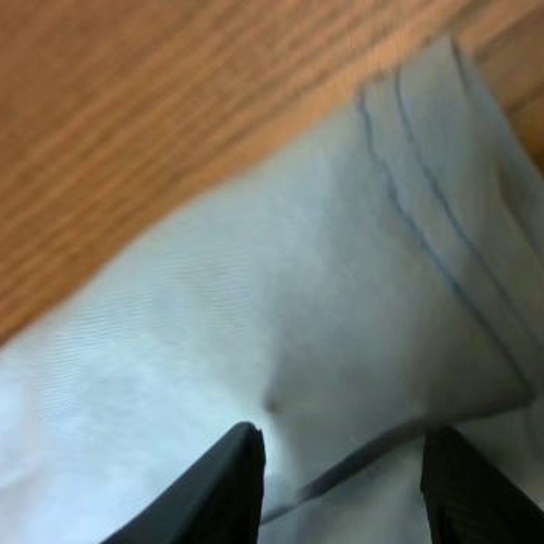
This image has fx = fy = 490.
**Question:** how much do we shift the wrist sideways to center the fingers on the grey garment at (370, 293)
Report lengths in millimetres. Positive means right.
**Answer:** 6

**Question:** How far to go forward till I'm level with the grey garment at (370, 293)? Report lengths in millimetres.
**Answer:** 25

